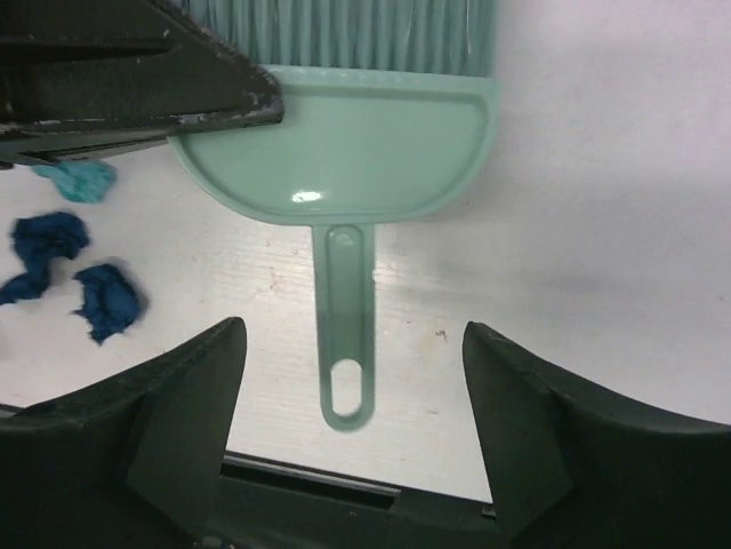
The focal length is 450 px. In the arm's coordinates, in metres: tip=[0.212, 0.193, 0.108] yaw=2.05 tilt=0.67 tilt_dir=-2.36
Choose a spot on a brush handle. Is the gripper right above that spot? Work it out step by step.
Brush handle: pixel (344, 248)
Where the gripper would land: (364, 315)
Offset right in the picture ≈ -0.006 m
Offset up in the picture ≈ 0.025 m
Picture right, in the arm's axes = (cos(yaw), sin(yaw)) = (cos(2.05), sin(2.05)) = (-0.461, 0.887)
Picture up, in the arm's axes = (-sin(yaw), cos(yaw)) = (-0.887, -0.461)
Move = offset right * picture right + offset up * picture up = -0.006 * (-0.461, 0.887) + 0.025 * (-0.887, -0.461) = (-0.019, -0.017) m
New position = tip + move = (0.212, 0.193) + (-0.019, -0.017) = (0.193, 0.176) m
Distance to move = sqrt((-0.019)^2 + (-0.017)^2) = 0.025 m
Lined up (within 0.02 m)? 0.025 >= 0.02, so no
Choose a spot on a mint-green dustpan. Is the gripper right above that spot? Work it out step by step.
Mint-green dustpan: pixel (371, 148)
Where the gripper would land: (364, 315)
Offset right in the picture ≈ 0.003 m
Offset up in the picture ≈ 0.058 m
Picture right, in the arm's axes = (cos(yaw), sin(yaw)) = (cos(2.05), sin(2.05)) = (-0.461, 0.887)
Picture up, in the arm's axes = (-sin(yaw), cos(yaw)) = (-0.887, -0.461)
Move = offset right * picture right + offset up * picture up = 0.003 * (-0.461, 0.887) + 0.058 * (-0.887, -0.461) = (-0.053, -0.024) m
New position = tip + move = (0.212, 0.193) + (-0.053, -0.024) = (0.159, 0.169) m
Distance to move = sqrt((-0.053)^2 + (-0.024)^2) = 0.058 m
Lined up (within 0.02 m)? 0.058 >= 0.02, so no
